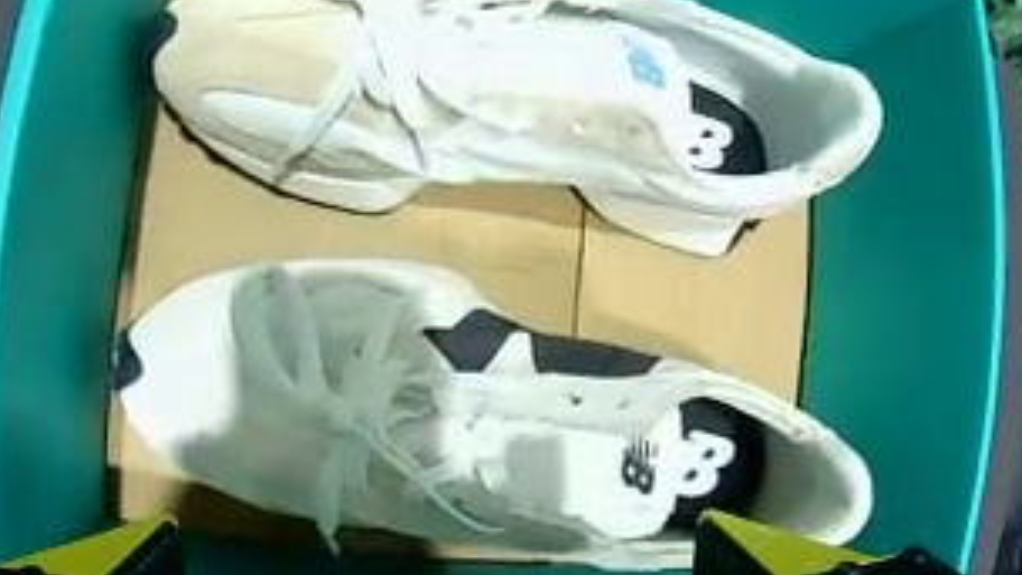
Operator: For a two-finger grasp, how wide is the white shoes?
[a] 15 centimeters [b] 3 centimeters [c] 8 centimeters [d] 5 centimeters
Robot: [c]
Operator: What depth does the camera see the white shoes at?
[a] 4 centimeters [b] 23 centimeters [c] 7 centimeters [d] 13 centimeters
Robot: [b]
